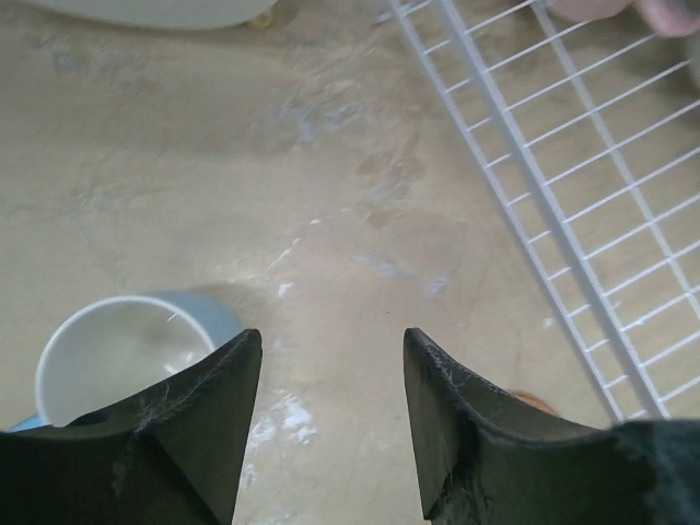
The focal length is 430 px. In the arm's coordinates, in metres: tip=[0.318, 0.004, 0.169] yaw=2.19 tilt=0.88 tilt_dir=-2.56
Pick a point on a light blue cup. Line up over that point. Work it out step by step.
Light blue cup: pixel (164, 343)
Where the gripper would land: (330, 312)
Error right in the image: about -0.115 m
Error up in the image: about -0.021 m
Image right, in the arm's axes = (cos(yaw), sin(yaw)) = (cos(2.19), sin(2.19)) = (-0.580, 0.814)
Image up, in the arm's axes = (-sin(yaw), cos(yaw)) = (-0.814, -0.580)
Move = error right * image right + error up * image up = -0.115 * (-0.580, 0.814) + (-0.021) * (-0.814, -0.580) = (0.084, -0.081) m
Target = tip + move = (0.318, 0.004) + (0.084, -0.081) = (0.402, -0.077) m
Length of the move = sqrt(0.084^2 + (-0.081)^2) = 0.117 m
Lined up already (within 0.02 m)? 0.117 >= 0.02, so no
